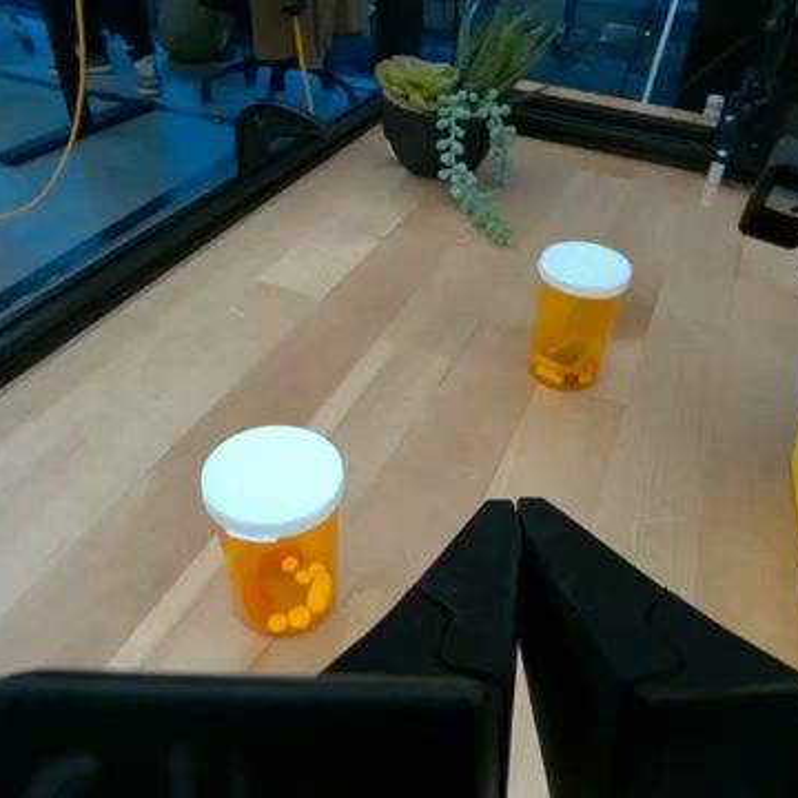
**Question:** Can you estimate how wide the translucent orange pill bottle at 271,477 actually is? Reply in plain English.
**Answer:** The estimated width of the translucent orange pill bottle at 271,477 is 3.8 cm.

**Question:** Depth to the translucent orange pill bottle at 271,477, please. Reply in plain English.
**Answer:** The translucent orange pill bottle at 271,477 is at a depth of 23.9 cm.

**Question:** What would a ruler say the translucent orange pill bottle at 271,477 is, lengthwise? Reply in plain English.
**Answer:** Tip to tip, the translucent orange pill bottle at 271,477 measures about 7.6 cm.

